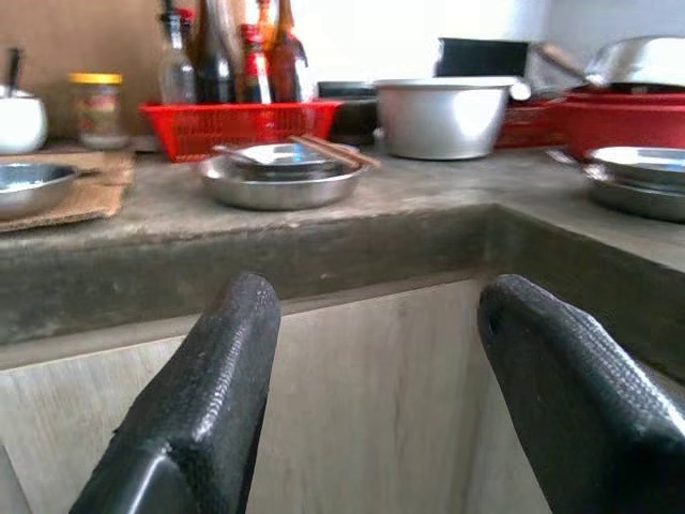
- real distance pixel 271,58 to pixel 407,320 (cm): 48.4
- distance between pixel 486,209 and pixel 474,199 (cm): 1.8
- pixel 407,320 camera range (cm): 47.1
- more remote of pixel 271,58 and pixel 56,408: pixel 271,58
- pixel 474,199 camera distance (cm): 46.1
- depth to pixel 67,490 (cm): 40.3
